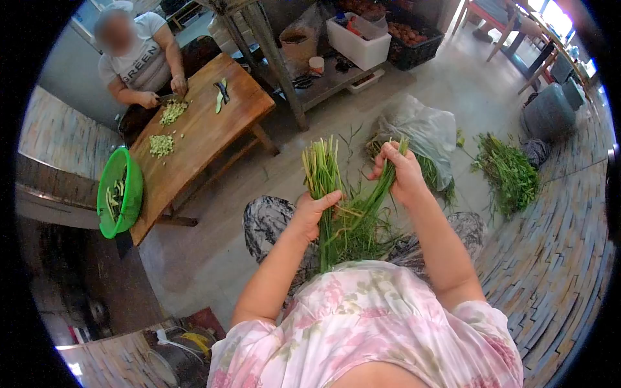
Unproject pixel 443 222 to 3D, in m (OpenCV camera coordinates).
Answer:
(0.221, 0.047, 0.299)

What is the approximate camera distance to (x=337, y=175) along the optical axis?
1.222ft

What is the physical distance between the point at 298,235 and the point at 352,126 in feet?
2.40

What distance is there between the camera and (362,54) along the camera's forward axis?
0.76m

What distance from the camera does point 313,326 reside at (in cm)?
21.7

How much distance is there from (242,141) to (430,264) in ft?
2.27

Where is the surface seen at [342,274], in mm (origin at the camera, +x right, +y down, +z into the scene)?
(45, 147, 351)

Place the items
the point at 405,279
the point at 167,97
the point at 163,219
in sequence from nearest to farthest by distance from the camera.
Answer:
the point at 405,279 → the point at 167,97 → the point at 163,219

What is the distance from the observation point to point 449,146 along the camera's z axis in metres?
0.76

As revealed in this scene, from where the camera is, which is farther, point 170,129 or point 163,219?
point 163,219

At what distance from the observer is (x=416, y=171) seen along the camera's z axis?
1.010ft

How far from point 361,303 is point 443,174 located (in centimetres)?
72.9

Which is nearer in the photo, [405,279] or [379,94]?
[405,279]

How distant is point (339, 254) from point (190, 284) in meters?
0.89

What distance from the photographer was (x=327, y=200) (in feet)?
1.19

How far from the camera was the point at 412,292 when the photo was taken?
0.848ft

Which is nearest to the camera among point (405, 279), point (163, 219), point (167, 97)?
point (405, 279)

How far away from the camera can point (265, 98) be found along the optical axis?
1.948 ft

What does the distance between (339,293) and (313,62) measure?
3.031 feet

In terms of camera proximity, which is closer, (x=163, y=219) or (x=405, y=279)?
(x=405, y=279)

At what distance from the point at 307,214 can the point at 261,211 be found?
15.5 centimetres

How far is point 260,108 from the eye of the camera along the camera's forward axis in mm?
593

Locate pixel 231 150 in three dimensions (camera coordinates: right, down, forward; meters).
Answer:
(-0.328, -0.171, 0.688)
